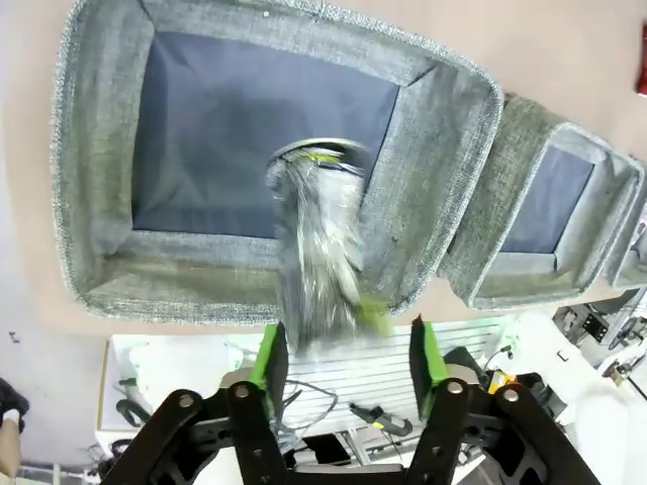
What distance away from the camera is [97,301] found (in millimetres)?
228

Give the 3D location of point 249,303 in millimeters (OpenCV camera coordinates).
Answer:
(-62, 44, 282)

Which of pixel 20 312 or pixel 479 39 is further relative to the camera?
pixel 20 312

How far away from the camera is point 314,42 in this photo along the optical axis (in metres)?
0.242

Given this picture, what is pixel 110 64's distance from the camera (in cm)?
20.0

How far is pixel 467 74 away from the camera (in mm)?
238

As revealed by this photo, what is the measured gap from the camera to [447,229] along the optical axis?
0.928 ft

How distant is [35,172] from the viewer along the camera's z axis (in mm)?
228

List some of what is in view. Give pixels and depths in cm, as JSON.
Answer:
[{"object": "basket", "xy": [436, 182], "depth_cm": 29.6}]

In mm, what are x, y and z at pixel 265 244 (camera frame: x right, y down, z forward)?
(-56, -4, 329)

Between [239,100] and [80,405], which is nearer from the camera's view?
[239,100]

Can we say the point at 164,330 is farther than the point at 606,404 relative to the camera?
No

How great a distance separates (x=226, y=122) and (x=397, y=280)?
0.203 metres

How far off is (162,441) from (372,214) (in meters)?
0.289

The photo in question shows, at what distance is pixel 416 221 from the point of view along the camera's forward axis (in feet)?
1.060

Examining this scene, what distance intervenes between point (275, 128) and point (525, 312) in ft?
2.683

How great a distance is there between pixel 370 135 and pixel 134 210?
0.208 metres

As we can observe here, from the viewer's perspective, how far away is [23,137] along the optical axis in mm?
210
